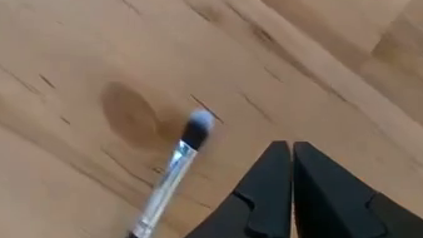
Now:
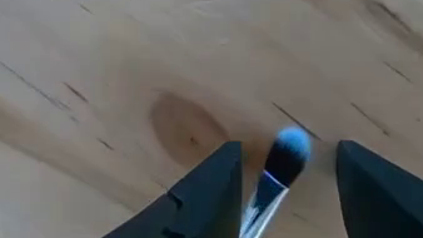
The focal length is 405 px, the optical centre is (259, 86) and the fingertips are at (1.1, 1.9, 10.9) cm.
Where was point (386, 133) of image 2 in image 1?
[266, 117]
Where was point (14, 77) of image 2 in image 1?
[0, 68]
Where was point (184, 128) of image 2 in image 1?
[124, 109]
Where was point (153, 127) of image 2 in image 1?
[102, 108]
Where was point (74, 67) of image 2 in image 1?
[48, 62]
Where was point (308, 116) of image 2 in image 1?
[212, 102]
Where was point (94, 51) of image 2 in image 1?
[64, 52]
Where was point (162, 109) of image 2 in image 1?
[110, 95]
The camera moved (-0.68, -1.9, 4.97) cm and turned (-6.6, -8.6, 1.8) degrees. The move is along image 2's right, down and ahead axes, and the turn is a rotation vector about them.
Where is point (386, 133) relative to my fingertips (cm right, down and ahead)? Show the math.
Match in image 1: (266, 117)
Lens distortion: small
Without the rotation = (266, 117) rotated by (6.6, 8.6, -1.8) degrees = (328, 69)
Shift in y = 69 - 133 = -64 px
Pixels from centre = 69 - 86 = -17 px
Depth = (focal length * move down - pixels from centre * move ahead) / shift = (405 * (-1.9) - (-17) * 4.97) / (-64) = (-769.5 - (-84.49)) / (-64) = -685.01 / (-64) = 10.7 cm
Right of the camera = (x - centre x) * depth / focal length = (386 - 259) * 10.7 / 405 = 3.4 cm
Down from the camera = (y - centre y) * depth / focal length = (133 - 86) * 10.7 / 405 = 1.2 cm
Offset = (right, down, depth) - fingertips = (3.4, 1.2, 10.7) - (1.1, 1.9, 10.9) = (2.3, -0.7, -0.2) cm
If I closed now, would that point be between the fingertips? maybe
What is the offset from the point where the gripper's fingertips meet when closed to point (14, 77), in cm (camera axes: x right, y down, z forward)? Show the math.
Match in image 1: (0, 68)
Lens distortion: small
Without the rotation = (0, 68) rotated by (6.6, 8.6, -1.8) degrees = (76, 31)
Shift in x = 76 - 14 = 62 px
Pixels from centre = 76 - 259 = -183 px
Depth = (focal length * move right - pixels from centre * move ahead) / shift = (405 * (-0.68) - (-183) * 4.97) / 62 = (-275.4 - (-909.51)) / 62 = 634.11 / 62 = 10.2 cm
Right of the camera = (x - centre x) * depth / focal length = (14 - 259) * 10.2 / 405 = -6.2 cm
Down from the camera = (y - centre y) * depth / focal length = (77 - 86) * 10.2 / 405 = -0.2 cm
Offset = (right, down, depth) - fingertips = (-6.2, -0.2, 10.2) - (1.1, 1.9, 10.9) = (-7.3, -2.1, -0.7) cm
If I closed now, would that point be between the fingertips? no
